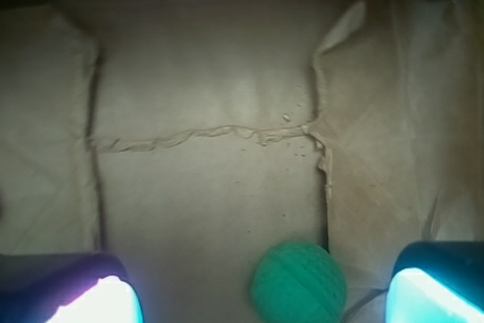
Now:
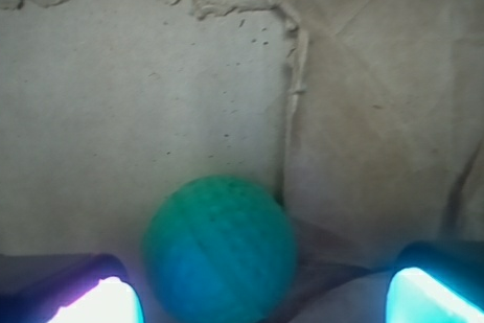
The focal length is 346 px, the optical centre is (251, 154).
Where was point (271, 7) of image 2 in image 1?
[305, 134]
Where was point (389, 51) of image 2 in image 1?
[375, 152]
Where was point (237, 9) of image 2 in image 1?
[285, 137]
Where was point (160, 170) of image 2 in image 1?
[249, 243]
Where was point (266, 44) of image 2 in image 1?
[303, 156]
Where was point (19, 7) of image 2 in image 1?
[151, 149]
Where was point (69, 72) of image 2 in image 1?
[186, 187]
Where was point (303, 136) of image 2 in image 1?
[332, 209]
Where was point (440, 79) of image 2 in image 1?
[407, 164]
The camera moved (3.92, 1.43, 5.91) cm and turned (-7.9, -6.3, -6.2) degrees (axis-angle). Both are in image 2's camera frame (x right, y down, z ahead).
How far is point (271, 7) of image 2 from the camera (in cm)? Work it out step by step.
Same point in image 1: (305, 134)
Lens distortion: small
Without the rotation = (305, 134) rotated by (7.9, 6.3, 6.2) degrees = (351, 93)
Shift in y = 93 - 7 = 86 px
Pixels from centre = 93 - 154 = -61 px
Depth = (focal length · move down - pixels from centre · move ahead) / shift = (346 · 1.43 - (-61) · 5.91) / 86 = (494.78 - (-360.51)) / 86 = 855.29 / 86 = 9.9 cm
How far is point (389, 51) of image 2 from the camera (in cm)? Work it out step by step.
Same point in image 1: (375, 152)
Lens distortion: small
Without the rotation = (375, 152) rotated by (7.9, 6.3, 6.2) degrees = (423, 119)
Shift in y = 119 - 51 = 68 px
Pixels from centre = 119 - 154 = -35 px
Depth = (focal length · move down - pixels from centre · move ahead) / shift = (346 · 1.43 - (-35) · 5.91) / 68 = (494.78 - (-206.85)) / 68 = 701.63 / 68 = 10.3 cm
